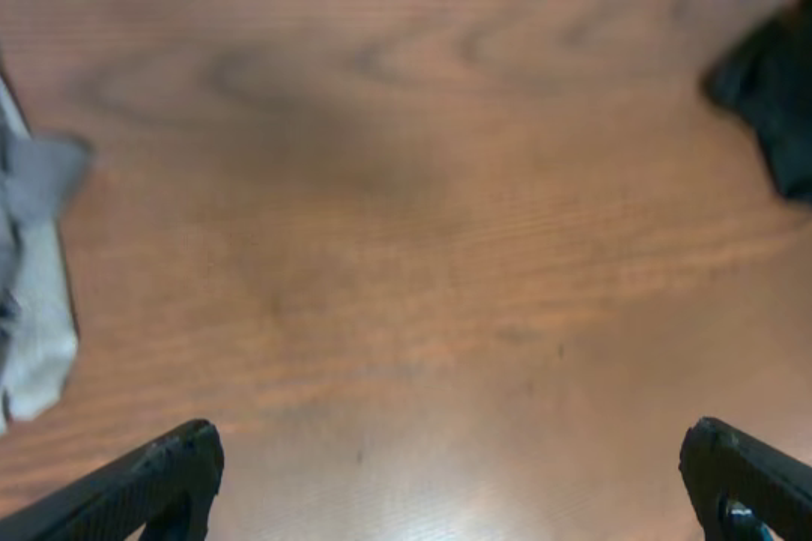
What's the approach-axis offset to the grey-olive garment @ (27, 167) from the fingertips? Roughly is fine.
22 cm

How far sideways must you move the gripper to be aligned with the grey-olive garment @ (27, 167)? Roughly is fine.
left: 26 cm

